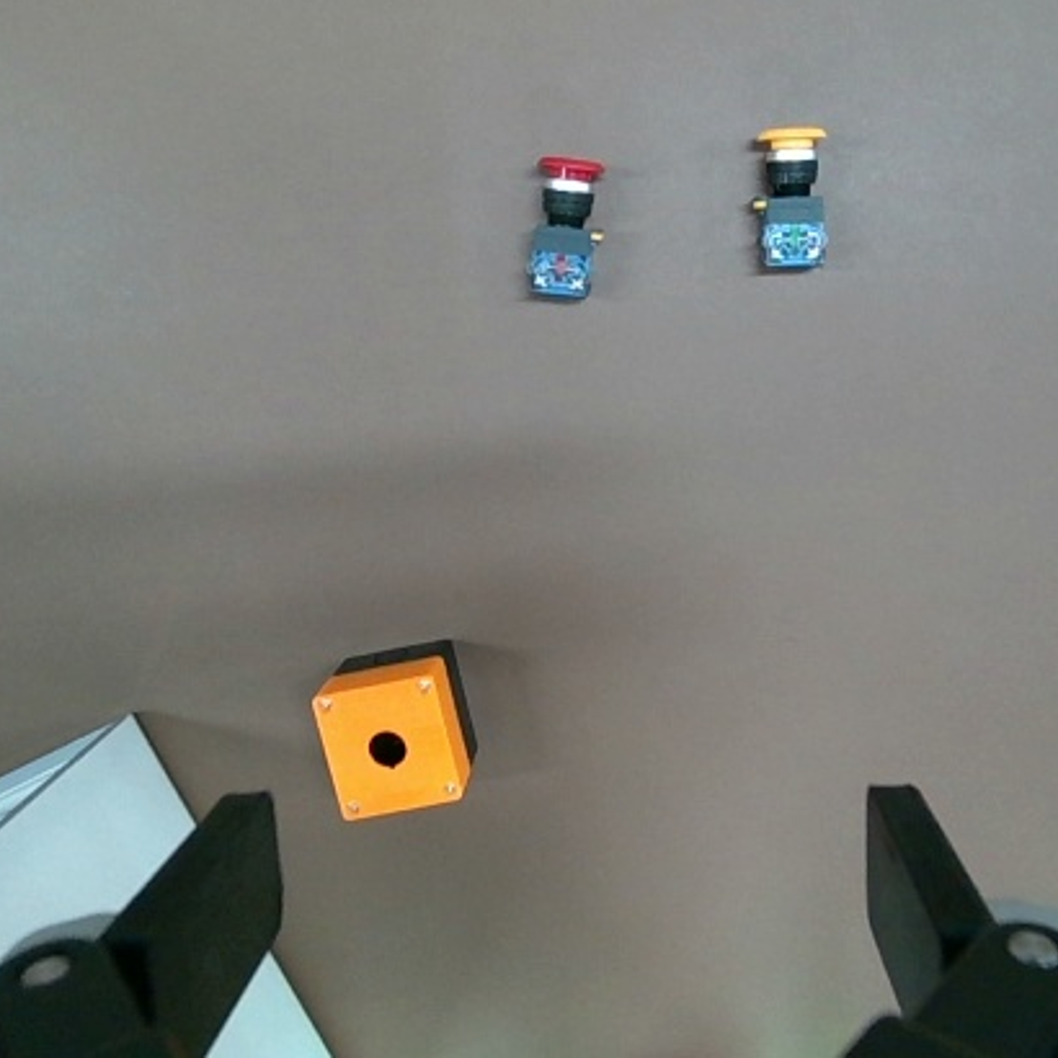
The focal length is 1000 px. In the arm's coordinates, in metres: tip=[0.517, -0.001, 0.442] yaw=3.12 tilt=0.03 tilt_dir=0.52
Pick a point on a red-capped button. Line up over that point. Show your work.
Red-capped button: at (561, 166)
Going straight down, the gripper lands at: (633, 444)
Error right in the picture ~ -0.038 m
Error up in the picture ~ 0.161 m
Picture right, in the arm's axes = (cos(yaw), sin(yaw)) = (cos(3.12), sin(3.12)) = (-1.000, 0.022)
Picture up, in the arm's axes = (-sin(yaw), cos(yaw)) = (-0.022, -1.000)
Move = error right * picture right + error up * picture up = -0.038 * (-1.000, 0.022) + 0.161 * (-0.022, -1.000) = (0.034, -0.162) m
New position = tip + move = (0.517, -0.001) + (0.034, -0.162) = (0.551, -0.163) m
Length of the move = sqrt(0.034**2 + (-0.162)**2) = 0.166 m
Lined up before the move (within 0.02 m)? 0.166 >= 0.02, so no
